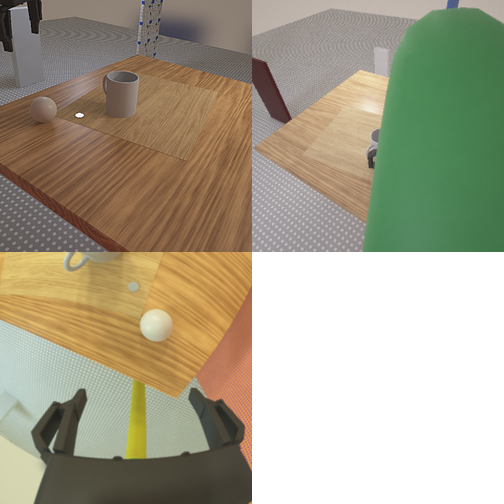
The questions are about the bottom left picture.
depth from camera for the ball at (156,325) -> It's 7.9 in away.
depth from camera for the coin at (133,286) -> It's 8.5 in away.
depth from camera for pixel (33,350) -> It's 48.9 in away.
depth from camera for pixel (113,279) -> It's 8.3 in away.
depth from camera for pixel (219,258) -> It's 6.2 in away.
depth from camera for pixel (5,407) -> It's 58.3 in away.
